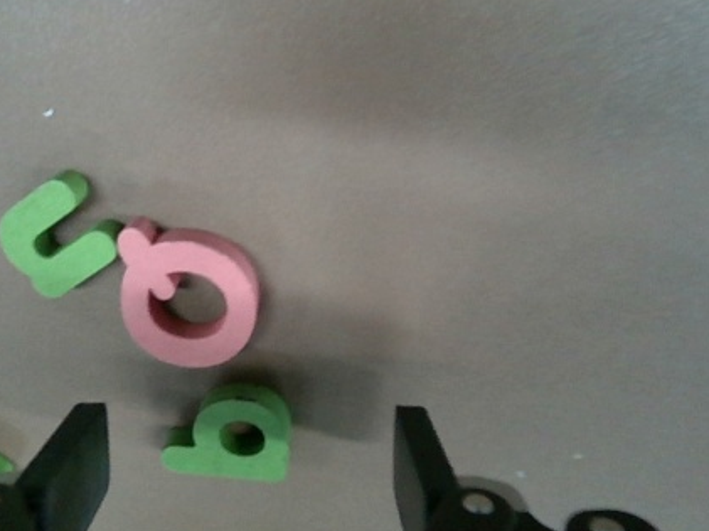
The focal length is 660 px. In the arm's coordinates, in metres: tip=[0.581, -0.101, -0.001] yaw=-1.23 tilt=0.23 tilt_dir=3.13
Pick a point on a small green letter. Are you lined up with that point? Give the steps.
Small green letter: at (238, 437)
Spot straight below the gripper: (248, 454)
Error right in the image ≈ -0.004 m
Error up in the image ≈ 0.001 m
Image right, in the arm's axes = (cos(yaw), sin(yaw)) = (cos(-1.23), sin(-1.23)) = (0.334, -0.942)
Image up, in the arm's axes = (-sin(yaw), cos(yaw)) = (0.942, 0.334)
Move = error right * image right + error up * image up = -0.004 * (0.334, -0.942) + 0.001 * (0.942, 0.334) = (0.000, 0.004) m
Goal = tip + move = (0.581, -0.101) + (0.000, 0.004) = (0.581, -0.097) m
Length of the move = sqrt(0.000^2 + 0.004^2) = 0.004 m
Lined up (within 0.02 m)? 0.004 < 0.02, so yes
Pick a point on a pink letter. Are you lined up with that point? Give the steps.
Pink letter: at (159, 258)
Spot straight below the gripper: (248, 454)
Error right in the image ≈ -0.019 m
Error up in the image ≈ 0.054 m
Image right, in the arm's axes = (cos(yaw), sin(yaw)) = (cos(-1.23), sin(-1.23)) = (0.334, -0.942)
Image up, in the arm's axes = (-sin(yaw), cos(yaw)) = (0.942, 0.334)
Move = error right * image right + error up * image up = -0.019 * (0.334, -0.942) + 0.054 * (0.942, 0.334) = (0.045, 0.036) m
Goal = tip + move = (0.581, -0.101) + (0.045, 0.036) = (0.626, -0.065) m
Length of the move = sqrt(0.045^2 + 0.036^2) = 0.058 m
Lined up (within 0.02 m)? 0.058 >= 0.02, so no
